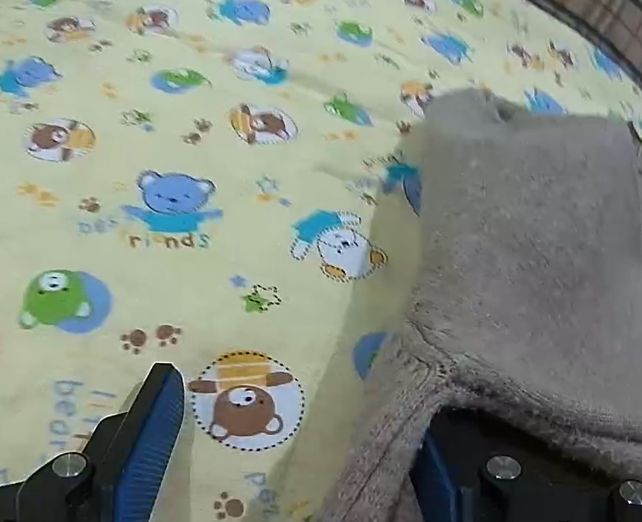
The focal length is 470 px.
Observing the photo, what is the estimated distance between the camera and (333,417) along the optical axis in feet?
0.438

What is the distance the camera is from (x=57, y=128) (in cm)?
17.3

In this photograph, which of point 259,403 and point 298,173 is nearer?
point 259,403

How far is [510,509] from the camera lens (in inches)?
2.58

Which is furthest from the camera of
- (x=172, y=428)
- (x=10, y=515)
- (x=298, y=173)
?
(x=298, y=173)

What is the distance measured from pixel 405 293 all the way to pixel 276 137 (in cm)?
9.2

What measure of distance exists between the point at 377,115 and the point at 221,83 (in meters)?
0.083

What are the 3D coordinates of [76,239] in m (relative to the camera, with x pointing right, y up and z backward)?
(-0.083, 0.007, -0.144)

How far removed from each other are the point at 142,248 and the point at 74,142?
0.214 ft

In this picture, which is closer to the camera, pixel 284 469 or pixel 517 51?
pixel 284 469

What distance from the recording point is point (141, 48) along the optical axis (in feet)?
0.750

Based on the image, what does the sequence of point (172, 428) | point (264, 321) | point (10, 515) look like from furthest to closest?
point (264, 321), point (172, 428), point (10, 515)

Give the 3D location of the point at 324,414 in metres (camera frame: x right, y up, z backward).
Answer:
(0.001, -0.045, -0.133)

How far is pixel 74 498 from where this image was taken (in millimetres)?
65

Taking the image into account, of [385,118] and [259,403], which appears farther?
[385,118]

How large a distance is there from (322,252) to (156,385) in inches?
3.40

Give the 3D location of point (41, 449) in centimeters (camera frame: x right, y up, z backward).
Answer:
(-7.2, -5.0, -9.9)

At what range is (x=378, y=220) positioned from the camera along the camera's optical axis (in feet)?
0.632

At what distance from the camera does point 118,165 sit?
0.561 feet

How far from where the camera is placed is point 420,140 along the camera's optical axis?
0.236 meters

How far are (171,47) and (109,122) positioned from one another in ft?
0.253

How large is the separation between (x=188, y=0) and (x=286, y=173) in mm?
160

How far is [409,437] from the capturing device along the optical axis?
0.094m
